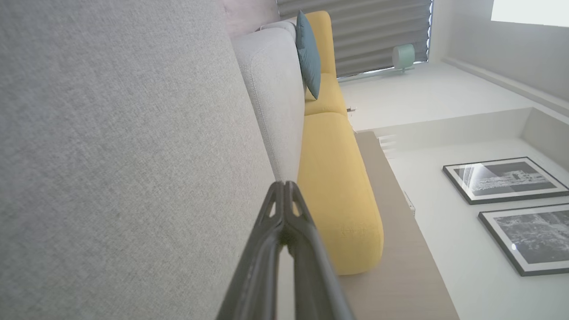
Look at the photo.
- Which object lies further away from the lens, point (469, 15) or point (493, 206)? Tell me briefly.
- Point (469, 15) sits farther back.
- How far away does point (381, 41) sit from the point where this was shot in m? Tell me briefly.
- About 3.34 metres.
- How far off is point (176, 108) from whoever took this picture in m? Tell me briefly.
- Point (176, 108) sits about 0.20 metres away.
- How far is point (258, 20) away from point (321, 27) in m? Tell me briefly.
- About 0.84 metres apart.
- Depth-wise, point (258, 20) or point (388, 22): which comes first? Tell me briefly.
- Looks like point (258, 20).
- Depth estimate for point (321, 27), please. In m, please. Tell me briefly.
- Point (321, 27) sits about 2.55 metres away.
